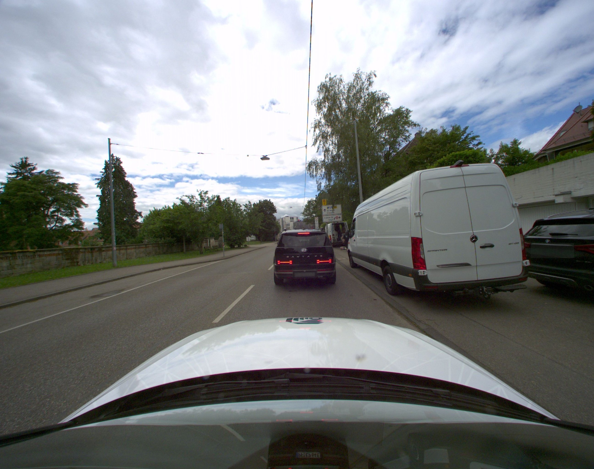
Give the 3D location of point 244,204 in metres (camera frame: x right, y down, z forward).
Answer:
(-9.14, -4.51, 35.66)

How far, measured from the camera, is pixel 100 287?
8611mm

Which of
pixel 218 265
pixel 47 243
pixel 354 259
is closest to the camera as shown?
pixel 354 259

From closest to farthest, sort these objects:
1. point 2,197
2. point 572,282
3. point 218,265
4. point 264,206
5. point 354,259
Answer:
point 572,282
point 354,259
point 218,265
point 2,197
point 264,206

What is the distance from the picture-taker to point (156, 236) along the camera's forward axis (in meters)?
27.6

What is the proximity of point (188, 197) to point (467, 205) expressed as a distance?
2247 cm

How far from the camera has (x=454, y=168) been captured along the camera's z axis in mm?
4052

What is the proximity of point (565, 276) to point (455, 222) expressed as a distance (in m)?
2.14

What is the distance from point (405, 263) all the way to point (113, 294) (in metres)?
8.97

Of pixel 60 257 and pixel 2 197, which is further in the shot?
pixel 2 197

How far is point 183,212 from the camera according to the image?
81.0 ft

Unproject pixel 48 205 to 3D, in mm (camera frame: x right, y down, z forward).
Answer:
(-46000, -5072, 40448)

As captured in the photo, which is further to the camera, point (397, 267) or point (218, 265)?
point (218, 265)

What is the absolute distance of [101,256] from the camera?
55.7 ft

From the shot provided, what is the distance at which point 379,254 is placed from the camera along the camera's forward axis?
228 inches

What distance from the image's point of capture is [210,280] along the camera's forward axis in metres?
8.10

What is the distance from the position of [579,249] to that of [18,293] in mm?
15358

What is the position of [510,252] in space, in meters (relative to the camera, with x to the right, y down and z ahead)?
(3.68, 0.33, 3.91)

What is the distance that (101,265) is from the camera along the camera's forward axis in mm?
15249

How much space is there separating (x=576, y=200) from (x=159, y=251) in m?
30.7

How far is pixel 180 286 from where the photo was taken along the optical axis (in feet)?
24.9

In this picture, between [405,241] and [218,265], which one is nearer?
[405,241]

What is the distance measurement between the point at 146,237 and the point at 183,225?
943 centimetres
